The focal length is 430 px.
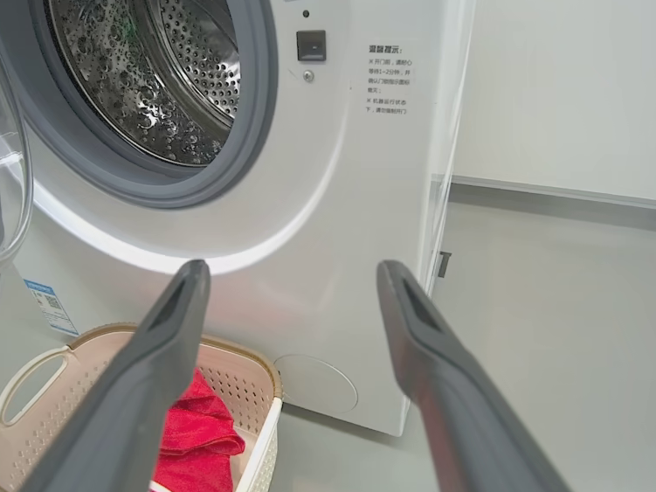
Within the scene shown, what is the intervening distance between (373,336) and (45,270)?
440mm

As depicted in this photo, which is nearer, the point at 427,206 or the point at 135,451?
the point at 135,451

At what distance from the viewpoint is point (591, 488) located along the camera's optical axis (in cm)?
48.3

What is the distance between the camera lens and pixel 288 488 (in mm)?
472

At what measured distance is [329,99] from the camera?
1.056 feet

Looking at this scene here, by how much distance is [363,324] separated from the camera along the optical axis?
414 mm

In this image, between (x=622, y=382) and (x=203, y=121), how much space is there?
744mm

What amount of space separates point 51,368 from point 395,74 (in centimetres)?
64.3

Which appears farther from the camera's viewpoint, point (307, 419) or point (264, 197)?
point (307, 419)

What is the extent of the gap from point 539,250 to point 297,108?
68.2 centimetres

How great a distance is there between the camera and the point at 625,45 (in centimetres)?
72.7

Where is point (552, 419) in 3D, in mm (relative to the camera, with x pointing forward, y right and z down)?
(557, 281, 218)

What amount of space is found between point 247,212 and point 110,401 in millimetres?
343

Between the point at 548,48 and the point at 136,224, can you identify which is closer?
the point at 136,224

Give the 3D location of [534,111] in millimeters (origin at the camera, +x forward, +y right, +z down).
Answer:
(823, 368, -243)

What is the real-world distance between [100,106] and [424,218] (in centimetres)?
41.3

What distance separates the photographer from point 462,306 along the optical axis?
72.9 cm

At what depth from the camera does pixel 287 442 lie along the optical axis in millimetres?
520

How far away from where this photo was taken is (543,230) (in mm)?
914

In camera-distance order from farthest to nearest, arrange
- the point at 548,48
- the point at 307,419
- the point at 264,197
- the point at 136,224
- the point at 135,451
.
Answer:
the point at 548,48, the point at 307,419, the point at 136,224, the point at 264,197, the point at 135,451

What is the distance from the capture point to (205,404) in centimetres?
44.8

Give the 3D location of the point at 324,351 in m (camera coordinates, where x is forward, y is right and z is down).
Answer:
(0.451, -0.004, 0.111)

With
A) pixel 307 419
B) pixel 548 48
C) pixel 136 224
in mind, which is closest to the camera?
pixel 136 224
